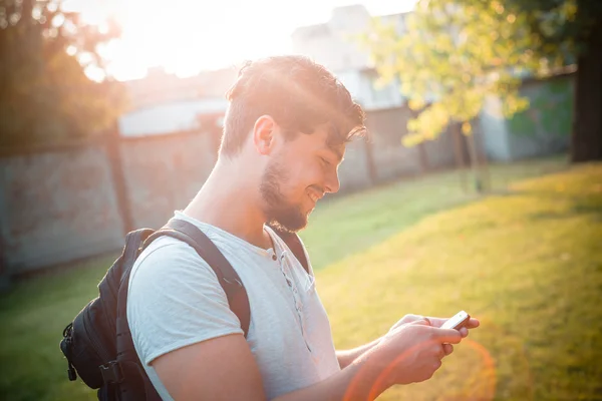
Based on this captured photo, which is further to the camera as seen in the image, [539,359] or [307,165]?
[539,359]

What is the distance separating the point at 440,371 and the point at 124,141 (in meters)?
9.42

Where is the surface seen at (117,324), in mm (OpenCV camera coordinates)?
(-482, 326, 1212)

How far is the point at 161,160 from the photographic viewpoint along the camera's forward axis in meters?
11.4

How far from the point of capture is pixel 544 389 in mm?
2984

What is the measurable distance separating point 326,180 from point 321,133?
172mm

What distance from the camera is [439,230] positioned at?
762 cm

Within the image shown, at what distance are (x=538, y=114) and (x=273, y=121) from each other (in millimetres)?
18948

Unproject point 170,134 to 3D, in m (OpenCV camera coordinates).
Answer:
(-3.31, -1.66, 11.63)

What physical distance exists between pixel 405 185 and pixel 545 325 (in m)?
11.1

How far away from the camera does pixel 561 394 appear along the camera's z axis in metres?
2.92

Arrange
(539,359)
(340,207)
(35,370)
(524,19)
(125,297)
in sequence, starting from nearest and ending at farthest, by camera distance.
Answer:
(125,297) < (539,359) < (35,370) < (524,19) < (340,207)

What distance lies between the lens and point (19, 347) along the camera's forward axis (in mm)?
5270

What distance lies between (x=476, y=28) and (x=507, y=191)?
3703 millimetres

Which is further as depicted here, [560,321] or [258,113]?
[560,321]

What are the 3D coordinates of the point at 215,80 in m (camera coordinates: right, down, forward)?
(-6.33, -8.85, 33.97)

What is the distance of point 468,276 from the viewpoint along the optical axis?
5.25m

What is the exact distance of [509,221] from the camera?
7.48 metres

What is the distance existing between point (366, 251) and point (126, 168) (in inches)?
254

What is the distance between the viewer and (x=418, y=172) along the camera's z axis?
17.7 meters

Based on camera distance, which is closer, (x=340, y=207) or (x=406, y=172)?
(x=340, y=207)

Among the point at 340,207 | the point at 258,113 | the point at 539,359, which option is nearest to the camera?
the point at 258,113

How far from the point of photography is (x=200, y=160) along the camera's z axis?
12180 millimetres
